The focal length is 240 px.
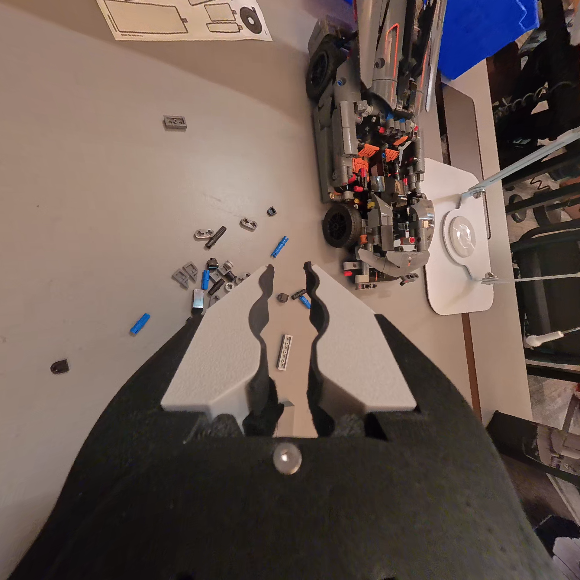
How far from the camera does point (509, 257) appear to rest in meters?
0.446

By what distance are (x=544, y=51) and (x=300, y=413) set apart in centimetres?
224.3

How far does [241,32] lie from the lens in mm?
239

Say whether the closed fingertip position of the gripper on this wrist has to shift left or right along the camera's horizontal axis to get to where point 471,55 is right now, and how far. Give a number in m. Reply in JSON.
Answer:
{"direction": "right", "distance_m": 0.269}

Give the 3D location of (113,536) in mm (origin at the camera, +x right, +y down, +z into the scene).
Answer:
(-29, 40, 40)

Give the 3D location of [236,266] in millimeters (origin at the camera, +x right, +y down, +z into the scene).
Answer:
(-48, -21, 218)

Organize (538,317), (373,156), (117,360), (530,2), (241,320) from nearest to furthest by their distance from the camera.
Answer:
(241,320) < (117,360) < (373,156) < (530,2) < (538,317)

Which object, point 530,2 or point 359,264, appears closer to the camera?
point 359,264

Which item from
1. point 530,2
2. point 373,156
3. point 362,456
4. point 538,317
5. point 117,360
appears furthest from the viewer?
point 538,317

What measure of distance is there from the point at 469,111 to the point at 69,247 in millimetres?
604

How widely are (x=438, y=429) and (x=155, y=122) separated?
0.263 meters

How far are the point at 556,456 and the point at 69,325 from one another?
517mm

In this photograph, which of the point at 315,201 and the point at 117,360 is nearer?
the point at 117,360

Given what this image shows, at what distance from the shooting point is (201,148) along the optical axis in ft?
0.697

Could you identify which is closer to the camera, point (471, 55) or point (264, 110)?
point (264, 110)

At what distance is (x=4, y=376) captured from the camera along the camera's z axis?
0.483ft

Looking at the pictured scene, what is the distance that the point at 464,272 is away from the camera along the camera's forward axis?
14.55 inches

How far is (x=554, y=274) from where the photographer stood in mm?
907

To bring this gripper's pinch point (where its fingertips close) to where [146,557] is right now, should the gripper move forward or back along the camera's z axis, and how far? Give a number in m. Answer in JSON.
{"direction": "back", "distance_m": 0.115}

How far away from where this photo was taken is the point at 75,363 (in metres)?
0.162

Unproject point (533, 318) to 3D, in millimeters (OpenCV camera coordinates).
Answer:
(971, 115, 970)

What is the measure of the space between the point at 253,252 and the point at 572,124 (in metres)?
1.943

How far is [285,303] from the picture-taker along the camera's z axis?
0.773 ft

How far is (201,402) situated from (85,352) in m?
0.155

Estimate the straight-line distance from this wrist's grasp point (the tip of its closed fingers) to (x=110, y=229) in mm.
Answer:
137

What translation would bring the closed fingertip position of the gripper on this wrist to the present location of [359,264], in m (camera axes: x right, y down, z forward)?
(0.075, -0.013, 0.110)

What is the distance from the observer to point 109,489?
4.8 cm
